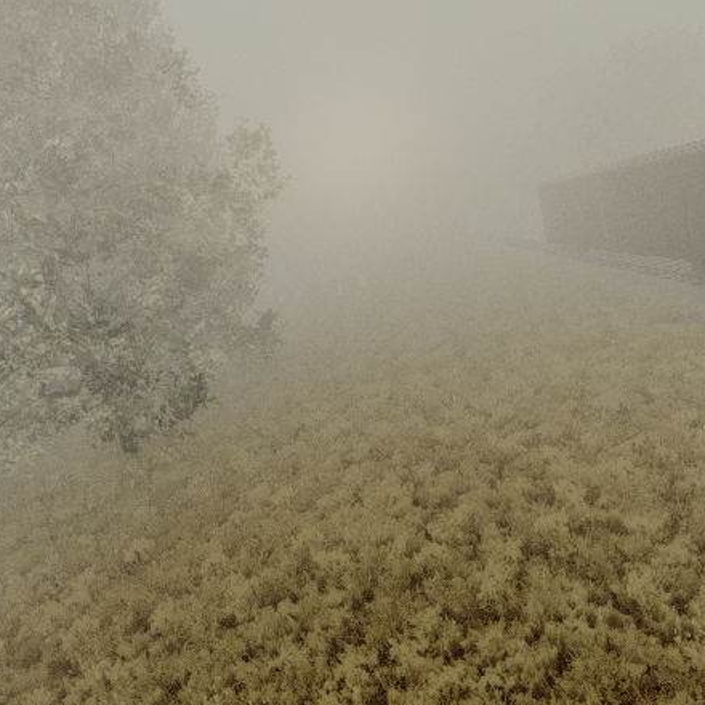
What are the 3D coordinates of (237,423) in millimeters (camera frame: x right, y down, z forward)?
(-4012, 2495, 18463)

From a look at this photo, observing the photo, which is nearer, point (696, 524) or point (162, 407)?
point (696, 524)

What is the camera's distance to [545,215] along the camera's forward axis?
1244 inches

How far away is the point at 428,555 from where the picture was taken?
27.8ft

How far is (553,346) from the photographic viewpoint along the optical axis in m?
17.5

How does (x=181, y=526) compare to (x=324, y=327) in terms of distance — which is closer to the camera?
(x=181, y=526)

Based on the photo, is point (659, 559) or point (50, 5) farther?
point (50, 5)

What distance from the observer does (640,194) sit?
19554 millimetres

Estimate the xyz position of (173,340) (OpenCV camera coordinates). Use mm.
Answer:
(-5025, -362, 14758)

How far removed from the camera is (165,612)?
8.61 meters

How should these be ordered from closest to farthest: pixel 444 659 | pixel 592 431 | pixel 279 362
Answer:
pixel 444 659 → pixel 592 431 → pixel 279 362

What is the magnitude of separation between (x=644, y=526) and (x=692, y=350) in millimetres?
7471

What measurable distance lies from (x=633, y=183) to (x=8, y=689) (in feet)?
77.1

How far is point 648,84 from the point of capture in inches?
1370

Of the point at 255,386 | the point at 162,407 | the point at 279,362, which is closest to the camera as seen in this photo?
the point at 162,407

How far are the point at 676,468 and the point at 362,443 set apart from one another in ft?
22.5

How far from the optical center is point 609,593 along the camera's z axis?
725 cm

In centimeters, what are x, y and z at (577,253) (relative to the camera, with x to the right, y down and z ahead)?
(1390, -608, 3073)

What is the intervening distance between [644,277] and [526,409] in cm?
1318

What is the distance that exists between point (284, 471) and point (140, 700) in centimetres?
651

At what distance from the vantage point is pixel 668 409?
432 inches
